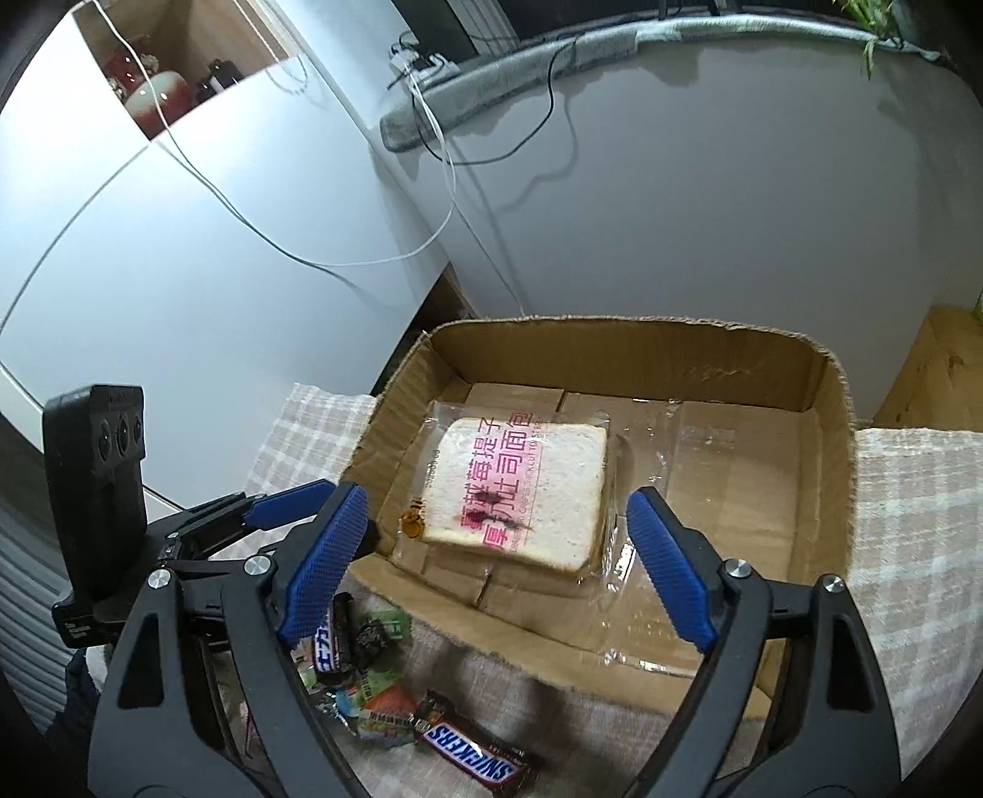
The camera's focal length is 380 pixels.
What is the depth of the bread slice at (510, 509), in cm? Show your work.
True size: about 6.8 cm
Opposite edges: (505, 555), (520, 426)
Apparent size = sqrt((520 - 505)^2 + (555 - 426)^2) = 130 px
Distance from the camera = focal length * true size / apparent size = 380 * 6.8 / 130 = 19.9 cm
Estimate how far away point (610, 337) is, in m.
0.20
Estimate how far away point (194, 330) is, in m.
0.35
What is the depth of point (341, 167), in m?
0.50
